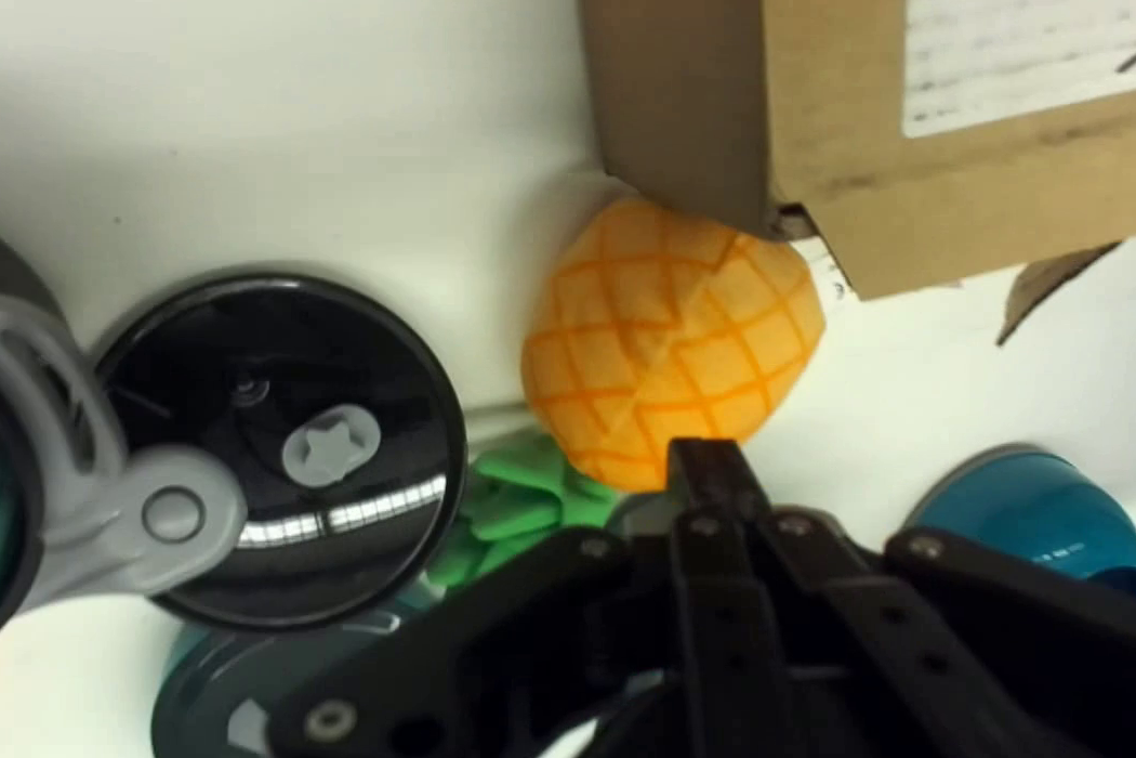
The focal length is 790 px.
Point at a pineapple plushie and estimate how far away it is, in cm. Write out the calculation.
Position in the image: (677, 321)
Endpoints: (554, 273), (768, 414)
Apparent size = √((768 − 554)² + (414 − 273)²) = 256 px
True size ≈ 7.9 cm
Distance from the camera = focal length × true size / apparent size = 790 × 7.9 / 256 = 24.4 cm
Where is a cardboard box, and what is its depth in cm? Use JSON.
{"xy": [769, 128], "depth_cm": 16.3}
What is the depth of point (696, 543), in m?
0.122
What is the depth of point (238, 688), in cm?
26.9
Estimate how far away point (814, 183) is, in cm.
17.0
